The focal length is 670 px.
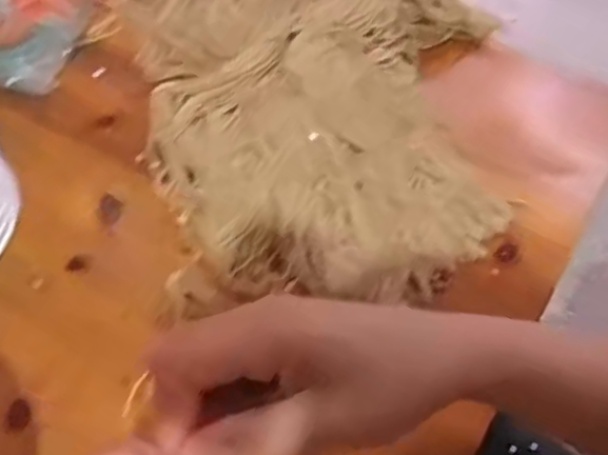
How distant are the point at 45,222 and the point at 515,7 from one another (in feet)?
4.62

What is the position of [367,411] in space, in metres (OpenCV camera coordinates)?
(0.025, 0.069, 0.261)

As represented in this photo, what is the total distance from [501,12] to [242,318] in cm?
149.5

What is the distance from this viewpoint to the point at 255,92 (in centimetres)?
47.5

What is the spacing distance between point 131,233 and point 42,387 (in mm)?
104

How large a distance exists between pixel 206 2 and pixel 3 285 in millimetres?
275

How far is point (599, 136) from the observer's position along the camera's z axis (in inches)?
47.61

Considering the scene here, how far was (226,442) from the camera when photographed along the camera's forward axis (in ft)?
0.82

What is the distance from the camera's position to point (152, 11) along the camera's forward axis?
57.2cm

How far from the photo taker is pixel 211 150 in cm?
46.3

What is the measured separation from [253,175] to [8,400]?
0.19 meters

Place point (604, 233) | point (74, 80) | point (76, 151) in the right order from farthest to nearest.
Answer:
1. point (604, 233)
2. point (74, 80)
3. point (76, 151)

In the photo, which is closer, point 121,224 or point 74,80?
point 121,224

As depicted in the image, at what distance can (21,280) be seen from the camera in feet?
1.46

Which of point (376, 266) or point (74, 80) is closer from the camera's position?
point (376, 266)

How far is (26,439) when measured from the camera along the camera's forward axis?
39.1 cm

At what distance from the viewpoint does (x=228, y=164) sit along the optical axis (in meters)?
0.45

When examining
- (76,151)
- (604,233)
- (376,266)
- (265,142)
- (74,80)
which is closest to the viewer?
(376,266)

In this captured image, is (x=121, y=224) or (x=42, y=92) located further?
(x=42, y=92)

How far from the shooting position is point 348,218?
0.42 meters

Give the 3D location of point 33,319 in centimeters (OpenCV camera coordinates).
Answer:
(-16.1, 5.4, 43.0)

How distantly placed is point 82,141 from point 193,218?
4.69 inches

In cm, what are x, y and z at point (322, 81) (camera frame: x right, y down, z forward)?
(1.3, -10.2, 46.3)
